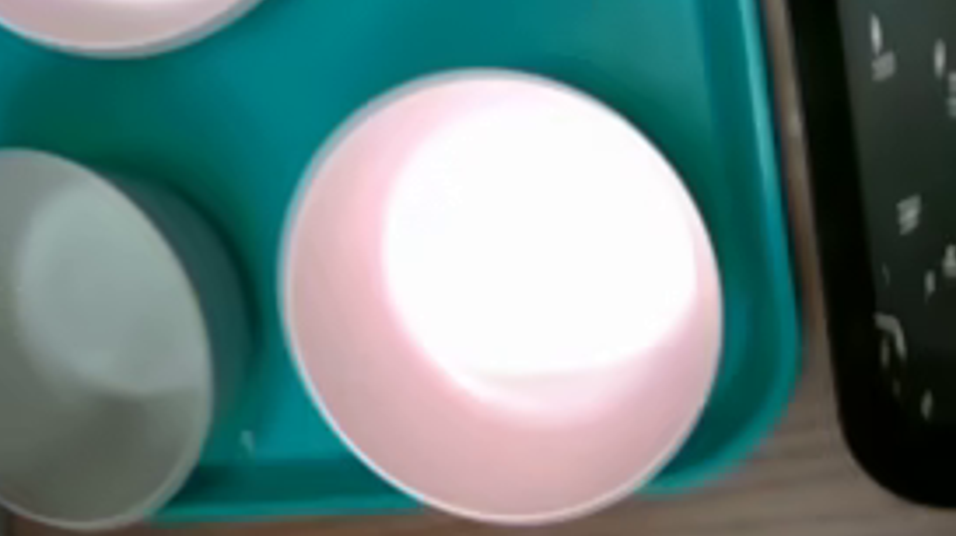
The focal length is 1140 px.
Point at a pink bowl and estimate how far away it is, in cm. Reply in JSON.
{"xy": [499, 289], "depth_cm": 34.1}
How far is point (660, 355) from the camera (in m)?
0.324
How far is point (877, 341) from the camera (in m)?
0.307
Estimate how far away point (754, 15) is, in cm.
29.1
